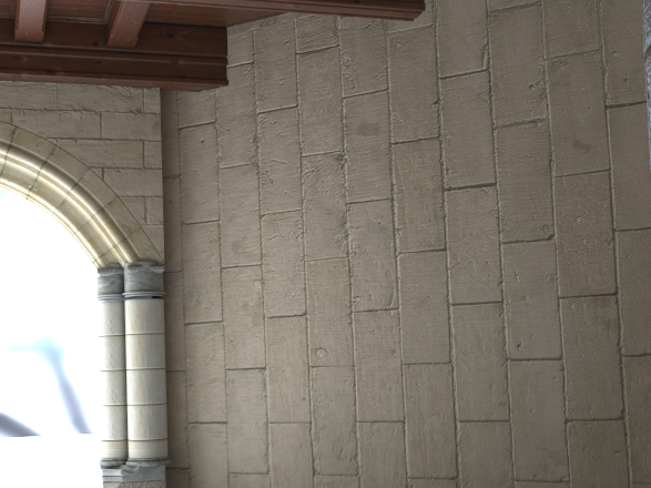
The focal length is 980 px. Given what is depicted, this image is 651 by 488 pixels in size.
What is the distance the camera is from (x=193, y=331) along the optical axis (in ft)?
21.6

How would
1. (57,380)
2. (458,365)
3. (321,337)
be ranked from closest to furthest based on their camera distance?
(458,365) → (321,337) → (57,380)

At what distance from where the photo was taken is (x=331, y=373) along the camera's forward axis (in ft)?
20.0

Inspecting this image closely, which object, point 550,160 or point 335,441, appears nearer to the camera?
point 550,160

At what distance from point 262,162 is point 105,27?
134 centimetres

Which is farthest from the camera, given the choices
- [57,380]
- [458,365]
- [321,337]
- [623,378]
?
[57,380]

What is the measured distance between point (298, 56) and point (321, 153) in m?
0.67

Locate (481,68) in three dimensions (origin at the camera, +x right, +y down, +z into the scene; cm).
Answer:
(90, -102, 592)

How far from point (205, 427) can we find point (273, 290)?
104cm

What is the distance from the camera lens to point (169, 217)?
6.77m

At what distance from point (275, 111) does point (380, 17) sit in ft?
3.80

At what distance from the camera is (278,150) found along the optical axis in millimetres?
6445

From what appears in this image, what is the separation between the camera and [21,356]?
310 inches

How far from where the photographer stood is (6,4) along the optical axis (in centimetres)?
613

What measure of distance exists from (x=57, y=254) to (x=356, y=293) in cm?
315

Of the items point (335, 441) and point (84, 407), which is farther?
point (84, 407)

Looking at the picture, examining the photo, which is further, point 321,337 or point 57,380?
point 57,380

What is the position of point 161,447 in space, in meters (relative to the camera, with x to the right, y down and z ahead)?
(-1.07, 1.33, 6.28)

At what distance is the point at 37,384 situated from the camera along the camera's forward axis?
7869 mm

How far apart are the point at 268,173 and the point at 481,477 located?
7.72 ft

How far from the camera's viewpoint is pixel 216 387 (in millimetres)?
6452

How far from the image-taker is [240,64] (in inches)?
262

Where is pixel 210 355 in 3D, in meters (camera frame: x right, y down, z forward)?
(-0.77, 0.74, 6.50)
